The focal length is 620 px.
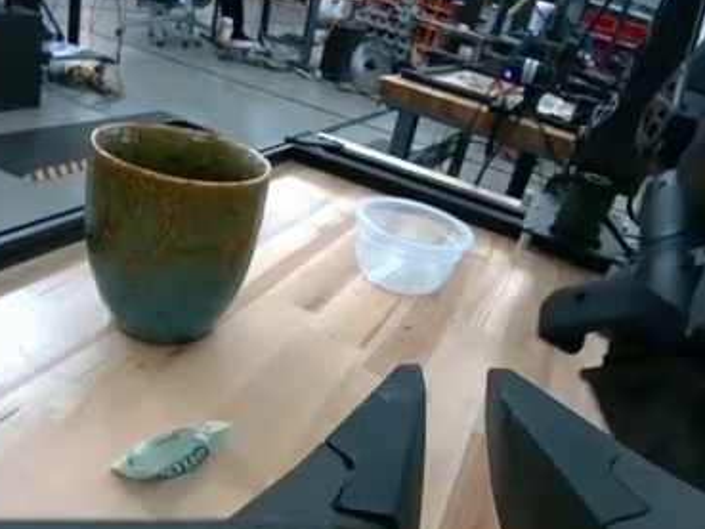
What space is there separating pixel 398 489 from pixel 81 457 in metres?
0.279

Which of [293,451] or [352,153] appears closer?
[293,451]

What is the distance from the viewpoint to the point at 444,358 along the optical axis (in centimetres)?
47.3

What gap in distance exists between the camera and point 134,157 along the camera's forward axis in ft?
1.383

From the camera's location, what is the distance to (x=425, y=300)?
1.829 feet

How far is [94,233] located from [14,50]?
3626 mm

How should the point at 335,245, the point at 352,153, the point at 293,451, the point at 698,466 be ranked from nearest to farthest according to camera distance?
the point at 698,466, the point at 293,451, the point at 335,245, the point at 352,153

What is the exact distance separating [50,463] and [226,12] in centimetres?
546.0

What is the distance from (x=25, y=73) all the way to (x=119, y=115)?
507 millimetres

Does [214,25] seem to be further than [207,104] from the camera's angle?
Yes

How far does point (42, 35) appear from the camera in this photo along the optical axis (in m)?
3.577

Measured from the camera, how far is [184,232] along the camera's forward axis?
36.4 cm

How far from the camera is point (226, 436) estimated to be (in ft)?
1.109

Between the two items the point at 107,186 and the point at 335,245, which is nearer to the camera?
the point at 107,186

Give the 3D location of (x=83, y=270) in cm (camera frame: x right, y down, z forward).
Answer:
(-19.3, 0.5, 46.3)

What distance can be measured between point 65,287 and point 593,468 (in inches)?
16.92

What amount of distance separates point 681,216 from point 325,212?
449 millimetres

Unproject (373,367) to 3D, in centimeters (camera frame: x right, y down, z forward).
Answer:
(1.6, 7.3, 43.7)

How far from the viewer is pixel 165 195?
35.3cm

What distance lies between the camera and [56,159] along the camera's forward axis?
3.048 meters

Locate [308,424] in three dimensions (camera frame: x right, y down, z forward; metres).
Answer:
(-0.025, 0.095, 0.364)

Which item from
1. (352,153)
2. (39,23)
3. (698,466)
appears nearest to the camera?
(698,466)

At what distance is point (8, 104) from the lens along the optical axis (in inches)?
137.67
